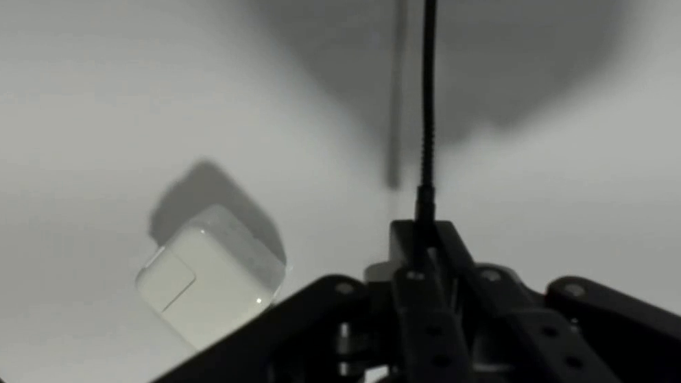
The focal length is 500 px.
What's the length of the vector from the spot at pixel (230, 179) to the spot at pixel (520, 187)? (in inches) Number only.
5
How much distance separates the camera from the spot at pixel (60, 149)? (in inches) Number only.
9
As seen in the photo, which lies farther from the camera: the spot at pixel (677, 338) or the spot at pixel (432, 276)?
spot at pixel (432, 276)
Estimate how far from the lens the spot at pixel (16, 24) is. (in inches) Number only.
8
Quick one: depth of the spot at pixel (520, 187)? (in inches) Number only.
8
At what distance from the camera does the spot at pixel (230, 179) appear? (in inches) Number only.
8
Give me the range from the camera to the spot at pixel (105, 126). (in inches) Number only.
8
